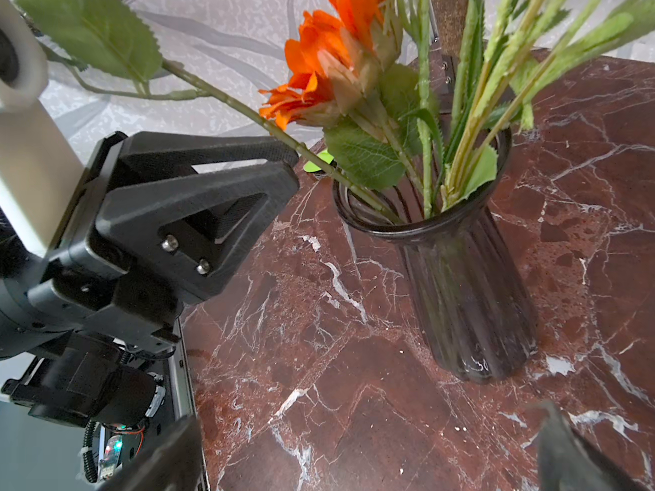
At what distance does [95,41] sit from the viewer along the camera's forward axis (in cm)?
12.0

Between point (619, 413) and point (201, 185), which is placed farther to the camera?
point (619, 413)

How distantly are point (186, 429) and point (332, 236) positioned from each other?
40.9cm

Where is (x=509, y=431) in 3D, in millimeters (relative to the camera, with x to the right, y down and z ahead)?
(148, 141, 261)

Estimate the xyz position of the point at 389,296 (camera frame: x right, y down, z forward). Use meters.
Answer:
(0.075, 0.056, 0.390)

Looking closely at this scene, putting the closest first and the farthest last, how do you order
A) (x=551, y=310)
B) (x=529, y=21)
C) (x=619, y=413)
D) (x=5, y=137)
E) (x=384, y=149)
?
(x=529, y=21), (x=5, y=137), (x=384, y=149), (x=619, y=413), (x=551, y=310)

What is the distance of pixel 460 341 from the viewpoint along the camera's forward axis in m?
0.239

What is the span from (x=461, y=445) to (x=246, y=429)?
9.26 inches

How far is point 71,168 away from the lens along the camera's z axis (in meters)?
0.170

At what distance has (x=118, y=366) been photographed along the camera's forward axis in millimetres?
444

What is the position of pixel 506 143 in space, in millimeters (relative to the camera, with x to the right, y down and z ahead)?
(84, -44, 147)

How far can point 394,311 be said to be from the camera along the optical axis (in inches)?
14.78

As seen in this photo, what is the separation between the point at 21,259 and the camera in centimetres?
17.3

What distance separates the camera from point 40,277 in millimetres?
149

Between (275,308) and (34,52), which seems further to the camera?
(275,308)

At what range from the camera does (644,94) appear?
359mm

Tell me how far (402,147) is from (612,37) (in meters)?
0.102

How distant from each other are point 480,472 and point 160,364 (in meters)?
0.442

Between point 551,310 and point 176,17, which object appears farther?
point 176,17

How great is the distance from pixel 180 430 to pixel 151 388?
44.0cm

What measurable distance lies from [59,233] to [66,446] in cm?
52.1

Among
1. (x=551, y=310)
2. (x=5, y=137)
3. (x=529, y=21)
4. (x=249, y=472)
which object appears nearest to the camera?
(x=529, y=21)

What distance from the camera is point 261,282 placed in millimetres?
519
